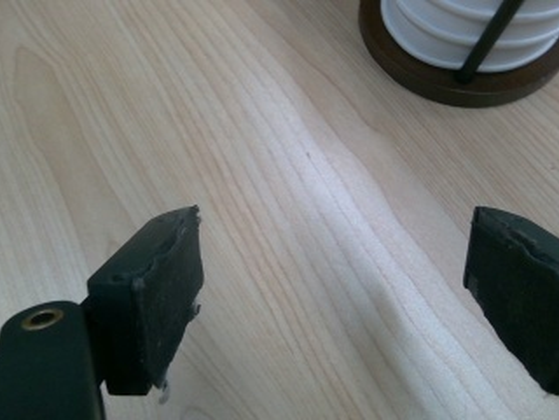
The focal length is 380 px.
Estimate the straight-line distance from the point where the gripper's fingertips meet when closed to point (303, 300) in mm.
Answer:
51

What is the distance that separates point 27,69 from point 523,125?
251 mm

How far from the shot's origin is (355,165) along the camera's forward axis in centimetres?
17.0

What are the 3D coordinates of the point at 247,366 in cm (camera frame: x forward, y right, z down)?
(14.6, -1.2, 6.0)

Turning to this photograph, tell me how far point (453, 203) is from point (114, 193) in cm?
15.1

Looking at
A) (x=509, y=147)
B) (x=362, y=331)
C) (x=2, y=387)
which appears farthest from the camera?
(x=509, y=147)

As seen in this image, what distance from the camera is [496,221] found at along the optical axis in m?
0.08

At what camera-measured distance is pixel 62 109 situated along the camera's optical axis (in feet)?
0.64

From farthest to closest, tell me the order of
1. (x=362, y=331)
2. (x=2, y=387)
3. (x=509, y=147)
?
(x=509, y=147), (x=362, y=331), (x=2, y=387)

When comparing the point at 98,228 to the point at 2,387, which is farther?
the point at 98,228

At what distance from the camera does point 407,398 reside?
13.7cm

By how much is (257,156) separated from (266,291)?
6.2 cm

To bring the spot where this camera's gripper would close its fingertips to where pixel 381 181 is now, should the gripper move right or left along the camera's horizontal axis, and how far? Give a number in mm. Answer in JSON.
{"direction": "right", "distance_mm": 30}

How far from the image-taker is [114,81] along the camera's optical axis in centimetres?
19.8

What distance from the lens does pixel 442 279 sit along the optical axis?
150 mm

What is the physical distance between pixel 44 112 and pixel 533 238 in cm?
21.5

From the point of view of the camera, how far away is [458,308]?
0.14 m

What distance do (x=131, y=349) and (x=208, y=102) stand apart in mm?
144

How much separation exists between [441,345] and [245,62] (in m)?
0.16

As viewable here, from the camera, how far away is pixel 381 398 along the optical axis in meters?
0.14

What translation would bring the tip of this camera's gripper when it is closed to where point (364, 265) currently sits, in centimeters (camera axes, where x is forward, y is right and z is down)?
(4.3, 1.9, 1.6)

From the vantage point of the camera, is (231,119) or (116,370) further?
(231,119)

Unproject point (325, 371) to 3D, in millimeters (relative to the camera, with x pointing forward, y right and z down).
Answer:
(142, 18, 61)

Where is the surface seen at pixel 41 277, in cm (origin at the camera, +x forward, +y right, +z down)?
(16.6, -10.0, 2.8)

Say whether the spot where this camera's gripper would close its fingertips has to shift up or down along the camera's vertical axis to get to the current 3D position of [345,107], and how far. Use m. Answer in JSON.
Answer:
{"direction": "up", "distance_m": 0.056}

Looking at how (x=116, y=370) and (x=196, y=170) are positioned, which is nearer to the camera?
(x=116, y=370)

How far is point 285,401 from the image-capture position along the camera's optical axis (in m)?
0.14
